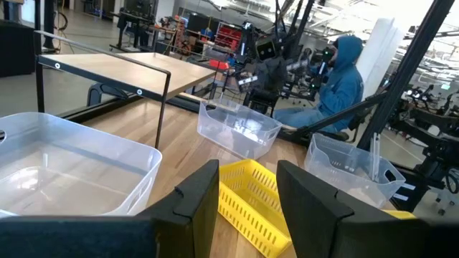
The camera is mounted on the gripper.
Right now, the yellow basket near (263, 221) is 206 mm from the gripper tips.
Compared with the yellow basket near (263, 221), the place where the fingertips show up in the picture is higher.
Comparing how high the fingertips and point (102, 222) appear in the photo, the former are higher.
